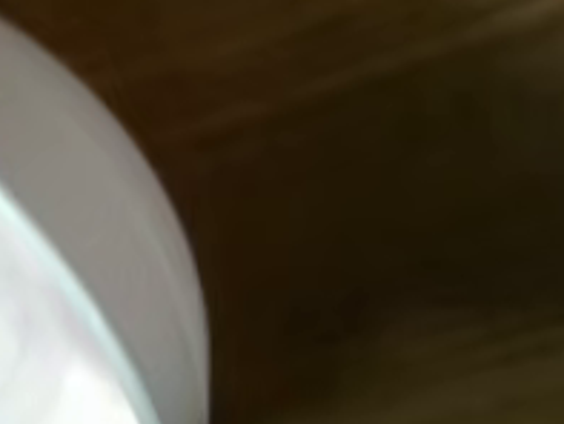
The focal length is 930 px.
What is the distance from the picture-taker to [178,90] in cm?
14.6

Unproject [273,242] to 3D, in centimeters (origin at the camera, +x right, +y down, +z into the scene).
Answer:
(-0.2, 0.5, 15.7)

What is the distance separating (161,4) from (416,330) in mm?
71

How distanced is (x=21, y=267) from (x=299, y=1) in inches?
2.24

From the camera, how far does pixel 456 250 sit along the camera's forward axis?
0.517ft

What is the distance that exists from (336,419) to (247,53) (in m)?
0.071

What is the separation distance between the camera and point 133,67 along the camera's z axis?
0.473 ft

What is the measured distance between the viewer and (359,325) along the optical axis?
0.165 meters

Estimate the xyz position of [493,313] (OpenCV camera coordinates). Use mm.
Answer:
(35, 17, 163)

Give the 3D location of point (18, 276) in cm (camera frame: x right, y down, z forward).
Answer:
(-3.5, 0.9, 12.3)

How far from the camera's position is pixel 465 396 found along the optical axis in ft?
0.559

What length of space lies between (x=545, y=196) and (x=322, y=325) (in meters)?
0.043

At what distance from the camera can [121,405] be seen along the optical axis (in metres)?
0.130

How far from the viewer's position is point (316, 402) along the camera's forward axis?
172 millimetres

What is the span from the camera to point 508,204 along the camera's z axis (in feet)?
0.505

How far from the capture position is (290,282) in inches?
6.34
